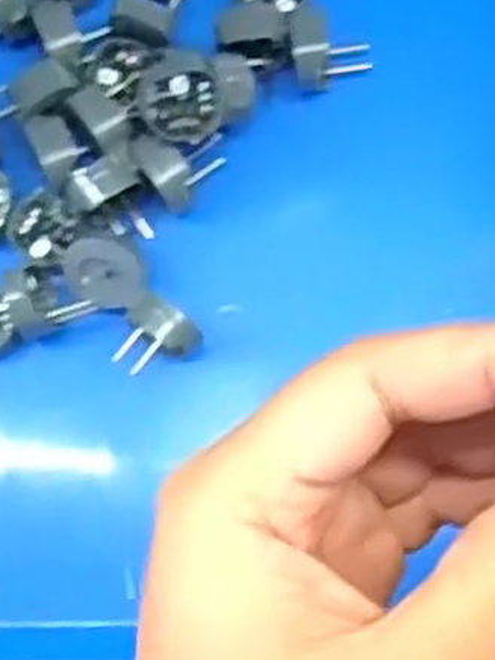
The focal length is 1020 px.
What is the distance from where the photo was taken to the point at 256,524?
0.631 ft

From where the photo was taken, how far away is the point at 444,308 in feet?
1.303

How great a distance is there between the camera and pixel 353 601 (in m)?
0.193

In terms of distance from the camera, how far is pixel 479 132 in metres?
0.405

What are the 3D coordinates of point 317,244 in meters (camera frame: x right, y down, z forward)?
(0.028, -0.033, 0.412)

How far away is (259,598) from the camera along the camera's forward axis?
18.7cm

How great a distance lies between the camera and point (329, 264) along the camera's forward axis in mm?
410

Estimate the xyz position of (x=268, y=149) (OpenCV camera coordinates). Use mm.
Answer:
(9, -70, 415)

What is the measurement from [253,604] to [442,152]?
262 mm

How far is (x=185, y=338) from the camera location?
1.239 feet

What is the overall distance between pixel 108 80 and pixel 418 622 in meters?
0.289

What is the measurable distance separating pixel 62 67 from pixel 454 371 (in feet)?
0.873

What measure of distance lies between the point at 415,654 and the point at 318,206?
10.09 inches

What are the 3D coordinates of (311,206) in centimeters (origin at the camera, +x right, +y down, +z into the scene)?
(2.6, -4.8, 41.3)

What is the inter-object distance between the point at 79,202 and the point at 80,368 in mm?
65

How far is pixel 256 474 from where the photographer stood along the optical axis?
19.4 cm

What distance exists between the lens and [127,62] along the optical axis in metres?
0.417

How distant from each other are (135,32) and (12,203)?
0.079 m
